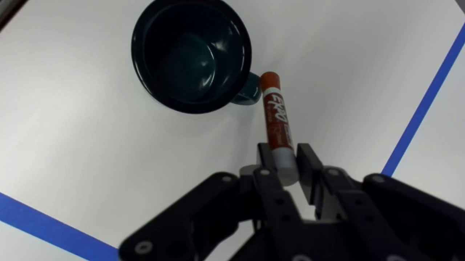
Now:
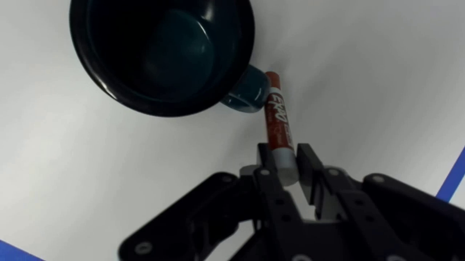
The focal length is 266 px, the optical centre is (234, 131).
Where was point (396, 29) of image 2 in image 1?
[348, 48]
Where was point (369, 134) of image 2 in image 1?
[328, 129]
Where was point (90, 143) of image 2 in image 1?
[113, 135]
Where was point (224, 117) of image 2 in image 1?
[218, 116]
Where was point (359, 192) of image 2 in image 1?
on the gripper
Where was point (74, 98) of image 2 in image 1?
[101, 100]
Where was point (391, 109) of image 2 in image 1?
[345, 110]
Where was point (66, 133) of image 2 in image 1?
[95, 127]
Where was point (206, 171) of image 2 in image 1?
[203, 157]
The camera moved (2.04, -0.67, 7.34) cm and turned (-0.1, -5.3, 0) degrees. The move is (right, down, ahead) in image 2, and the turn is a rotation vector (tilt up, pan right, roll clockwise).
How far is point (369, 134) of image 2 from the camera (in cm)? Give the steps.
In image 1: (328, 129)
Lens distortion: small
Without the rotation = (328, 129) rotated by (0.1, 5.3, 0) degrees = (357, 128)
Shift in x = 357 - 369 = -12 px
Pixels from centre = 357 - 234 = 123 px
Depth = (focal length * move right - pixels from centre * move ahead) / shift = (266 * 2.04 - 123 * 7.34) / (-12) = (542.64 - 902.82) / (-12) = -360.18 / (-12) = 30.0 cm
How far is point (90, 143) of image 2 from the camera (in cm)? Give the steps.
In image 1: (113, 135)
Lens distortion: small
Without the rotation = (113, 135) rotated by (0.1, 5.3, 0) degrees = (142, 134)
Shift in x = 142 - 90 = 52 px
Pixels from centre = 142 - 234 = -92 px
Depth = (focal length * move right - pixels from centre * move ahead) / shift = (266 * 2.04 - (-92) * 7.34) / 52 = (542.64 - (-675.28)) / 52 = 1217.92 / 52 = 23.4 cm
